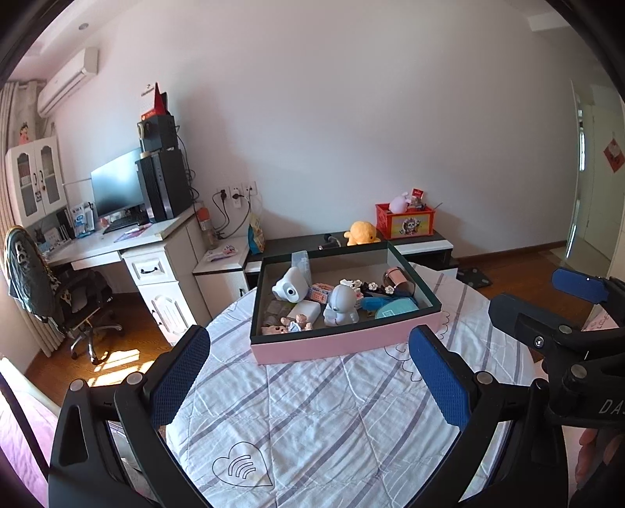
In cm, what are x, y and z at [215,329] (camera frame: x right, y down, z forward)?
(-16.5, 13.0, 39.9)

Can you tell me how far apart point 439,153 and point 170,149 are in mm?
1681

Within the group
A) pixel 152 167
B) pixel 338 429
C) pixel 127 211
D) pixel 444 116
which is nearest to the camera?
pixel 338 429

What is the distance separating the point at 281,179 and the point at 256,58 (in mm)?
811

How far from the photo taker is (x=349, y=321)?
1.191 ft

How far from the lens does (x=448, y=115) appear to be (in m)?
1.216

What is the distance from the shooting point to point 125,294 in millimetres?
1765

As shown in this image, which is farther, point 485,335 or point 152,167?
point 152,167

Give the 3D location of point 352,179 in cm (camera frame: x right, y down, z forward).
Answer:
(28.0, -48.1, 141.3)

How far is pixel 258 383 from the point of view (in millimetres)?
295

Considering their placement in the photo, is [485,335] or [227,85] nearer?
[485,335]

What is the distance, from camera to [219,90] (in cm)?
112.5

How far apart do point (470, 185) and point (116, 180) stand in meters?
2.475

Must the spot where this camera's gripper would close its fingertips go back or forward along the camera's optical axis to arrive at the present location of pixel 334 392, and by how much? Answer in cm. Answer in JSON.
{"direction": "forward", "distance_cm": 14.3}

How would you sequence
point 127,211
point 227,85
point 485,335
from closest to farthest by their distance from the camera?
point 485,335
point 227,85
point 127,211

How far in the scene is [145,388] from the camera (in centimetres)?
6.0

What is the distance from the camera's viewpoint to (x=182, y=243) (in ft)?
3.751

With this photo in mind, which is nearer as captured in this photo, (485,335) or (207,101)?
(485,335)

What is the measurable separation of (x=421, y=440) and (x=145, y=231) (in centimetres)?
131.5

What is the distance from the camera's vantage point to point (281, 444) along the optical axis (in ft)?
0.695

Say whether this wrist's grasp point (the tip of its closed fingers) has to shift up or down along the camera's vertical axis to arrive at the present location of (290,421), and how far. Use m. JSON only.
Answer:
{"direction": "down", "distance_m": 0.162}

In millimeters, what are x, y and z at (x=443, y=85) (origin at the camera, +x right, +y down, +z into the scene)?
(917, -1161, 1119)

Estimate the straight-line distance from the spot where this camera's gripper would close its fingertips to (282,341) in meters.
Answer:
0.199

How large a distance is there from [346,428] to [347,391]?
0.179 feet

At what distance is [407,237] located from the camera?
136.1 cm

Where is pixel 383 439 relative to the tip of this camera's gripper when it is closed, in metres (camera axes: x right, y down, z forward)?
(0.085, 0.169, 0.072)

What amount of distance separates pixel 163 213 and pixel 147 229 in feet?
0.427
